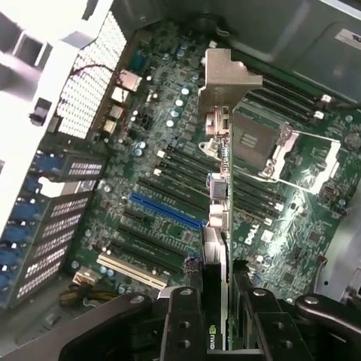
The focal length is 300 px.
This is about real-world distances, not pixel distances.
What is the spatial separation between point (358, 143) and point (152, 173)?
245 millimetres

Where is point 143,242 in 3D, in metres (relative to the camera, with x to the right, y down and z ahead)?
(-0.043, 0.074, 0.354)

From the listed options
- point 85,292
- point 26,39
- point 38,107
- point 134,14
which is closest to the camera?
point 38,107

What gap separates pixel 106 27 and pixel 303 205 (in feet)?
0.910

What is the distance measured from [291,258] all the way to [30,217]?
0.919 ft

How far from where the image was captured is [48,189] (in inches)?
9.90

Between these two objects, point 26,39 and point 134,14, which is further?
point 26,39

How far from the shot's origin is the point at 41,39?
14.72 inches

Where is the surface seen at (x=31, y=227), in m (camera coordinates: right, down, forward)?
(-0.123, 0.039, 0.251)

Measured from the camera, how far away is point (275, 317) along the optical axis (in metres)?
0.086

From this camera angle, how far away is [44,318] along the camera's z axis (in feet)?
0.902

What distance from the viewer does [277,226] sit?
1.132 feet

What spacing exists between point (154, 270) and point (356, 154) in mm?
276

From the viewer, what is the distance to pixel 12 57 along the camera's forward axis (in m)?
0.373

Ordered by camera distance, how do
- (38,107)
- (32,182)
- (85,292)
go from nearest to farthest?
(38,107) → (32,182) → (85,292)

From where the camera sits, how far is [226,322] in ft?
0.427

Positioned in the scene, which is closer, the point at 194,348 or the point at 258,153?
the point at 194,348

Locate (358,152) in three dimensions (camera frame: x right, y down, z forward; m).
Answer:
(0.213, -0.034, 0.338)

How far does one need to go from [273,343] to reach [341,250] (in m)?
0.337

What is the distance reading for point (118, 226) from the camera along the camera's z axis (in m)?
0.349

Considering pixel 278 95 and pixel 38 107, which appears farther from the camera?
pixel 278 95

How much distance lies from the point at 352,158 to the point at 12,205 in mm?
348

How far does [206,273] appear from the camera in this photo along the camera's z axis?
0.138 metres
